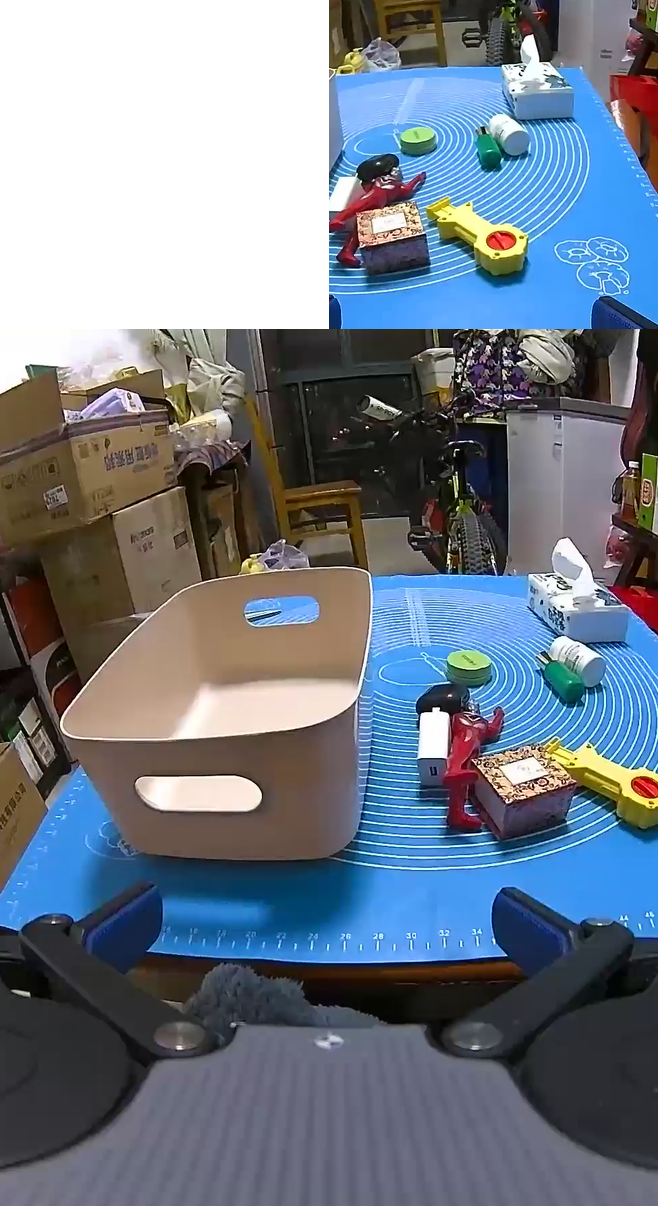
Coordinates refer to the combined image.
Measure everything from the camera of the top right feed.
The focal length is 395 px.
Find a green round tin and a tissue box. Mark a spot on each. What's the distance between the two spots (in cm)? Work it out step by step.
Green round tin: at (417, 140), depth ≈ 51.8 cm
Tissue box: at (536, 90), depth ≈ 56.8 cm
Gap across the image ≈ 19.1 cm
Depth gap = 56.8 − 51.8 = 5.0 cm
Total distance = √(gap across the image² + depth gap²) = √(19.1² + 5.0²) = 19.7 cm
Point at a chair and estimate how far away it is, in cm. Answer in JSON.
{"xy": [407, 9], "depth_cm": 200.5}
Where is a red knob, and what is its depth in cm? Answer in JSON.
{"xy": [502, 240], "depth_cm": 35.0}
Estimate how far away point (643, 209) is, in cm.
41.3
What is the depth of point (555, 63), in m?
2.10
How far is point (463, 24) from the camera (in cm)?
307.2
